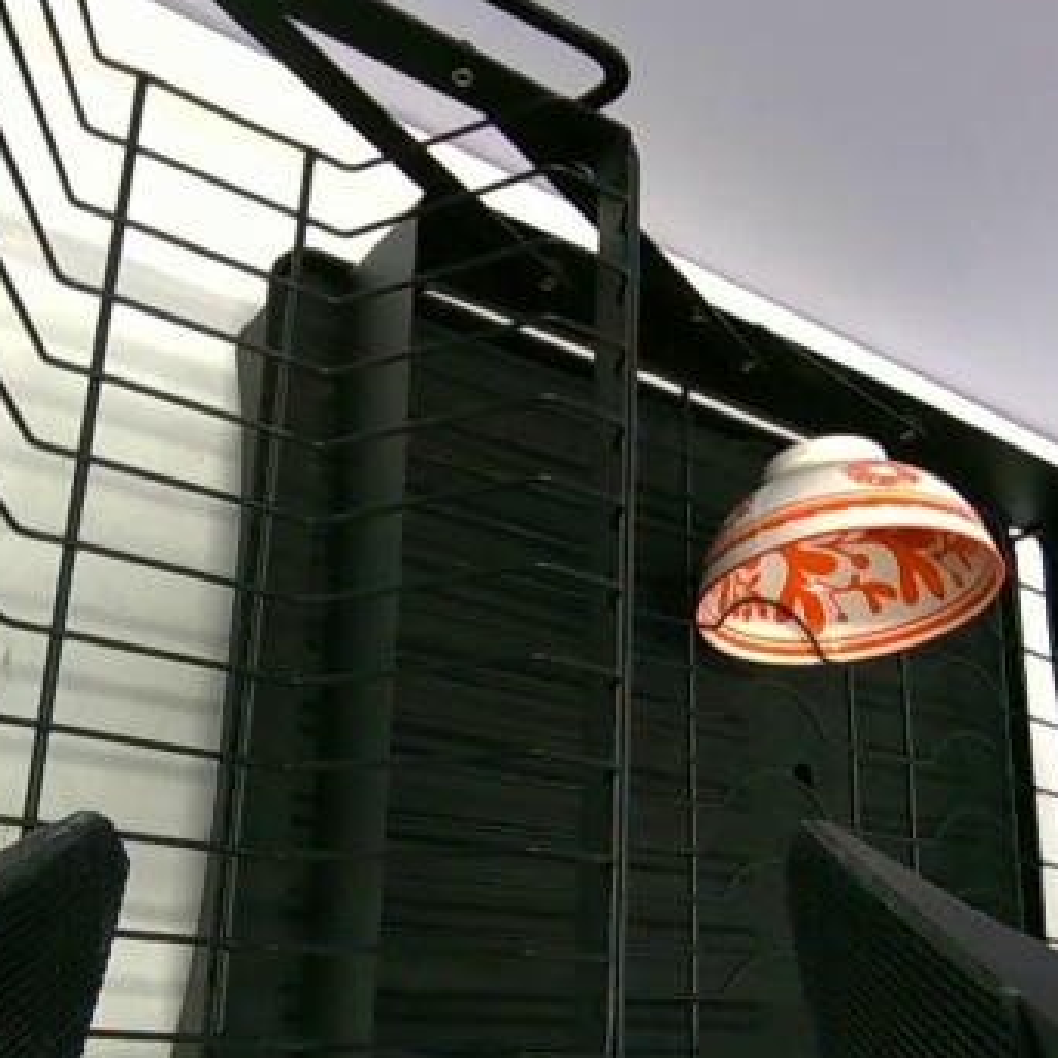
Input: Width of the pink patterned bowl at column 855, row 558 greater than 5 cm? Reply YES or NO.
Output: YES.
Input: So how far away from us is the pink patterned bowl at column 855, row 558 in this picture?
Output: 50.3 cm.
